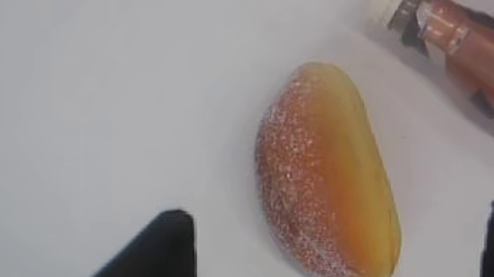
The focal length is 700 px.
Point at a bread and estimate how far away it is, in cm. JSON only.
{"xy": [323, 183], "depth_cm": 32.6}
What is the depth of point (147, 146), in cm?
38.4
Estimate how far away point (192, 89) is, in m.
0.398
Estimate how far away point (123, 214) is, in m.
0.370
